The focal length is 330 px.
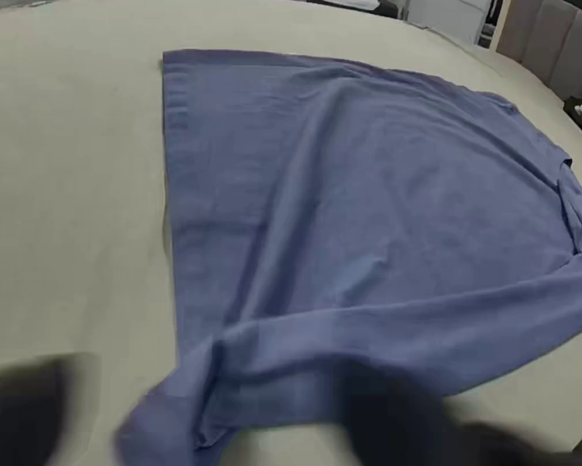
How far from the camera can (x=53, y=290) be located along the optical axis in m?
0.15

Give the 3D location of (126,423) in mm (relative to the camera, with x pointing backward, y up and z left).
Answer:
(-119, -88, 68)

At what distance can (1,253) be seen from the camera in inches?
5.85

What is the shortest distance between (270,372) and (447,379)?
0.11 meters

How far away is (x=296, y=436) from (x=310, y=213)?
0.14 meters

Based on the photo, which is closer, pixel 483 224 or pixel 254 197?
pixel 254 197

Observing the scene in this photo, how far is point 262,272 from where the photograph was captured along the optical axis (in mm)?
187

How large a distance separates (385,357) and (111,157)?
0.24 m

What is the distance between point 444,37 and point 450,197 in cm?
101.4

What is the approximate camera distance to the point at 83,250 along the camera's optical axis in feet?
0.55

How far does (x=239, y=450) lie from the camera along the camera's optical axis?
0.13 m

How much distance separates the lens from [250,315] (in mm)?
168

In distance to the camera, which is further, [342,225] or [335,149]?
[335,149]

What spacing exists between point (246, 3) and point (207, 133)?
704mm

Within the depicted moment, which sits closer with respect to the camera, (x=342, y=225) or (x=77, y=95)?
(x=342, y=225)

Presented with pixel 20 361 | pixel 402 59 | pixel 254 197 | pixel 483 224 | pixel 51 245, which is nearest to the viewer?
pixel 20 361

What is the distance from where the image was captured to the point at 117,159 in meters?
0.23

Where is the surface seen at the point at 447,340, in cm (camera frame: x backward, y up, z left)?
(-18.9, -6.6, -10.0)

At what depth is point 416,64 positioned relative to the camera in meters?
0.58

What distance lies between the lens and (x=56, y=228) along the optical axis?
0.17m

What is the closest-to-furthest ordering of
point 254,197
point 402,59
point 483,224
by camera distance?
point 254,197, point 483,224, point 402,59

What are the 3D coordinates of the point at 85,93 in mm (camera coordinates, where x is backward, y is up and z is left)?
(-290, 158, 222)

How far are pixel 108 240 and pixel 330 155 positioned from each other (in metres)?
0.20
